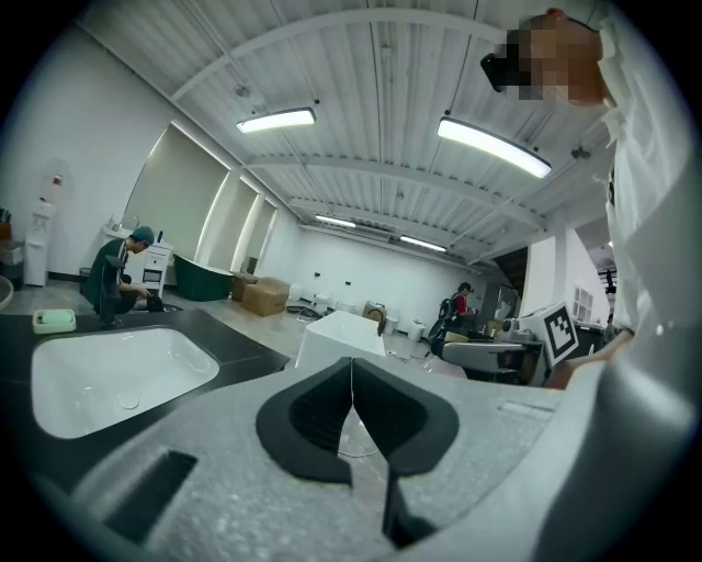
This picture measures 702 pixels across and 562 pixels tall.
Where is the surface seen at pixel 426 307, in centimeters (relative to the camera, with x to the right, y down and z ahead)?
(220.5, 100.2, 466.3)

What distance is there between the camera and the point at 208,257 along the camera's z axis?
9.260 feet

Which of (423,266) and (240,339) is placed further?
(423,266)

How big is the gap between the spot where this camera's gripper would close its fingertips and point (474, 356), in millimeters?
132

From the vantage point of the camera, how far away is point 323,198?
12.931 feet

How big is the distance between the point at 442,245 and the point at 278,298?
13.881 ft

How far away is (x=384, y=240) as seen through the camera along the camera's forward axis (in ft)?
15.579

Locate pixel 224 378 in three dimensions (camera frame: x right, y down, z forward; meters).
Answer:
(-0.318, 0.258, 0.310)

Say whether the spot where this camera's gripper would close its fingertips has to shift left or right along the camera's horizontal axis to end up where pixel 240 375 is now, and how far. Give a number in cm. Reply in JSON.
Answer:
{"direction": "left", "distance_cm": 29.9}

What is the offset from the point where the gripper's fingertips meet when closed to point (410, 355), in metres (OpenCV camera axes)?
(1.299, 1.757, 3.273)

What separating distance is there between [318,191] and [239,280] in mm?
2685

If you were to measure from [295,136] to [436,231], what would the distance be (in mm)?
3579

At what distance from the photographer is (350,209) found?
4169 millimetres

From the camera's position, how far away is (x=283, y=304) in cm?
349.8

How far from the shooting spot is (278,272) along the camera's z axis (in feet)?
16.997

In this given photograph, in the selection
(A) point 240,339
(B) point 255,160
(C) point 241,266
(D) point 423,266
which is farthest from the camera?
(D) point 423,266

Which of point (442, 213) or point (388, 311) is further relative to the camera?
point (388, 311)

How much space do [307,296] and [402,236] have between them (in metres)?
3.400

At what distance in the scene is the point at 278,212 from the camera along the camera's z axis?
14.917 ft

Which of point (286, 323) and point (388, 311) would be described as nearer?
point (286, 323)

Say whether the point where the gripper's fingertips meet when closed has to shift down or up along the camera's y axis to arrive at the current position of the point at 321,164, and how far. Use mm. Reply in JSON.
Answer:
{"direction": "up", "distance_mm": 1906}

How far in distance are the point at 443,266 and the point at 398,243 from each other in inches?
60.59

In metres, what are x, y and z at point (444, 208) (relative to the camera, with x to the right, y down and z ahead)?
(1.813, -1.308, 2.882)

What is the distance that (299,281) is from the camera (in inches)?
207.82

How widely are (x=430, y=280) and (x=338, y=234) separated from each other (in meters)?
3.114

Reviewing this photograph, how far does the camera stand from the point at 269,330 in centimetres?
240.2

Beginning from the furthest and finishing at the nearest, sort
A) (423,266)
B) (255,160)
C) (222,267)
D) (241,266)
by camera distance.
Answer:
(423,266) → (241,266) → (222,267) → (255,160)
